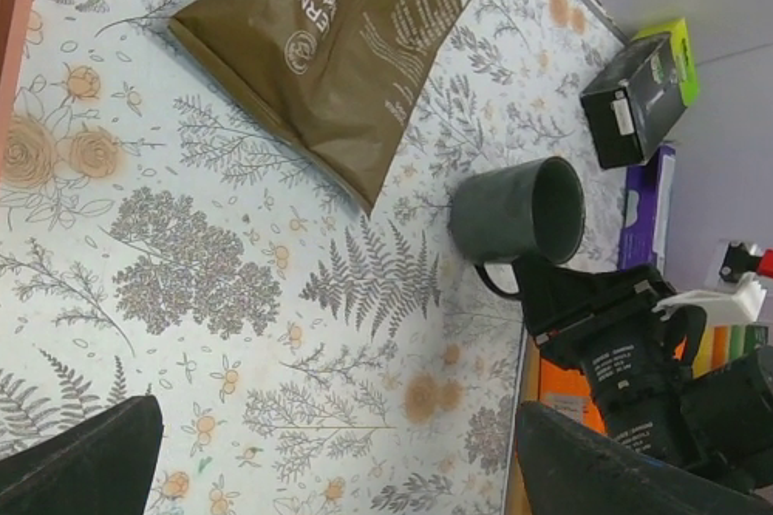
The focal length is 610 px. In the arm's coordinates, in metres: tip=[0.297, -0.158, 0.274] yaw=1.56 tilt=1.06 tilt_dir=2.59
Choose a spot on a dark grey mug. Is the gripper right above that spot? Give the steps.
Dark grey mug: pixel (517, 211)
Going straight down, the gripper lands at: (32, 357)
Gap right in the picture: about 0.341 m
Gap up in the picture: about 0.112 m
Picture right, in the arm's axes = (cos(yaw), sin(yaw)) = (cos(1.56), sin(1.56)) = (0.011, 1.000)
Picture up, in the arm's axes = (-sin(yaw), cos(yaw)) = (-1.000, 0.011)
Move = gap right * picture right + gap up * picture up = 0.341 * (0.011, 1.000) + 0.112 * (-1.000, 0.011) = (-0.108, 0.342) m
New position = tip + move = (0.297, -0.158) + (-0.108, 0.342) = (0.189, 0.184) m
Distance to move = sqrt((-0.108)^2 + 0.342^2) = 0.359 m
Lined up (within 0.02 m)? 0.359 >= 0.02, so no
